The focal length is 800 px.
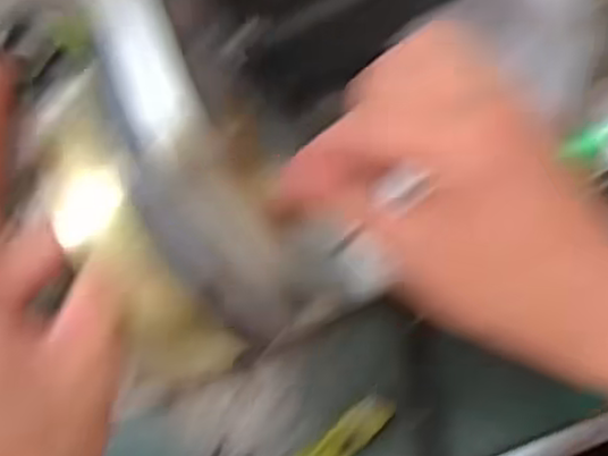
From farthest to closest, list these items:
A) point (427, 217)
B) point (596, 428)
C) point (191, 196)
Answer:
1. point (596, 428)
2. point (427, 217)
3. point (191, 196)

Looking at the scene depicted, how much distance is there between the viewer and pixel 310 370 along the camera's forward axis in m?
0.44

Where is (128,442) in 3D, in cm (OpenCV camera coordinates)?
(-13.1, 16.6, 62.4)

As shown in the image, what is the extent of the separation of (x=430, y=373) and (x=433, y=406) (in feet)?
0.06

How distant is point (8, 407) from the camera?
0.908ft

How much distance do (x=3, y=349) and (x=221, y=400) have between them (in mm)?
195

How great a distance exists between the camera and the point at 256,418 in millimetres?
440

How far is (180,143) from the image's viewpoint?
0.25 meters

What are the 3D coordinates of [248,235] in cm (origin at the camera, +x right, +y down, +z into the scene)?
(-1.7, 0.3, 27.2)

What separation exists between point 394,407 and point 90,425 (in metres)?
0.18

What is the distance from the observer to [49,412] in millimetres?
283

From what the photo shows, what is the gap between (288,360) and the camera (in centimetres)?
43.9

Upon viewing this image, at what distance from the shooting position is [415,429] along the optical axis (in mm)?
414

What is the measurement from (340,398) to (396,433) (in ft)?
0.12

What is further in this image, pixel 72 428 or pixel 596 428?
pixel 596 428

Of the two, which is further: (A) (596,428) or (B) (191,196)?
(A) (596,428)

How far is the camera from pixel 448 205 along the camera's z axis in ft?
0.91

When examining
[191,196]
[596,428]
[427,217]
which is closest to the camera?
[191,196]

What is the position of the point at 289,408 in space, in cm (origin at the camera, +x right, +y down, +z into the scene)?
(-0.7, 10.0, 44.0)

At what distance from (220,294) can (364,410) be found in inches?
7.02

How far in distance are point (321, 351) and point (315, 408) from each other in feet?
0.10

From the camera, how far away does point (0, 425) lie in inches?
10.89
